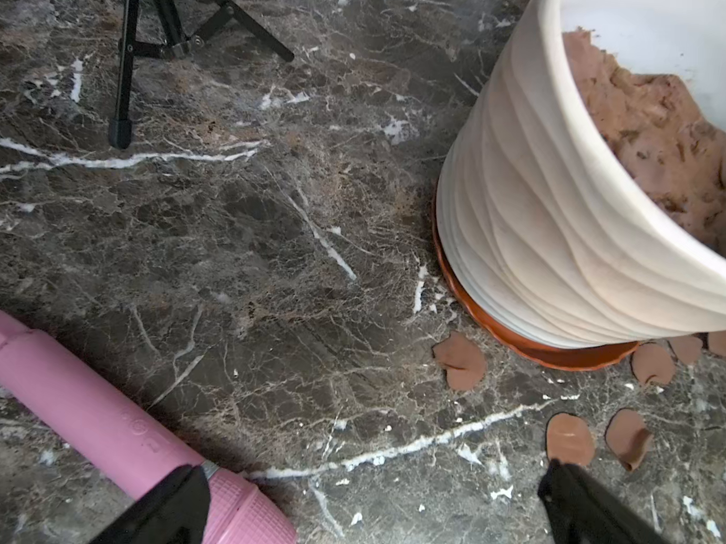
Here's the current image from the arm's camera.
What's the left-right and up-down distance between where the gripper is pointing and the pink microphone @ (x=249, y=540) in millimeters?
67 millimeters left, 113 millimeters down

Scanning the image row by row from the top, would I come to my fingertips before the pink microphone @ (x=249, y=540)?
yes

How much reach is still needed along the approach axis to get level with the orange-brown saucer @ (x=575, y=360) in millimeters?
158 millimeters

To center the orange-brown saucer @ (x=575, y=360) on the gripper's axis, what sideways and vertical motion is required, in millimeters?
157 millimeters right, 90 millimeters down

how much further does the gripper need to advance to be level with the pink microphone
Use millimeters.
47 millimeters

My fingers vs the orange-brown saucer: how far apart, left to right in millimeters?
157 millimeters right

